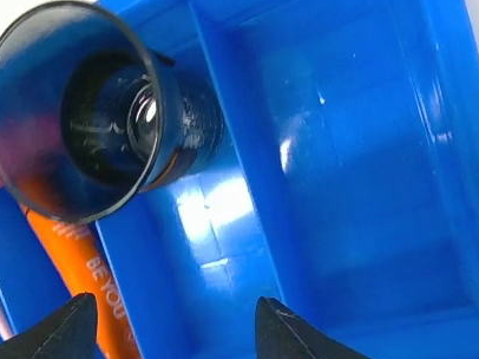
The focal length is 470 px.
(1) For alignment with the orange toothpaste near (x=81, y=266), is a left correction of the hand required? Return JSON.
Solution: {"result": true}
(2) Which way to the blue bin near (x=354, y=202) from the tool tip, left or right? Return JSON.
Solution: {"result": "right"}
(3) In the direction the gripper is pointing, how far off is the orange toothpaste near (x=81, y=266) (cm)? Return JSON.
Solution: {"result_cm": 9.6}
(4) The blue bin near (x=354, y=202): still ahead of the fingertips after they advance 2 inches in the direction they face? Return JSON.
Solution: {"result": true}
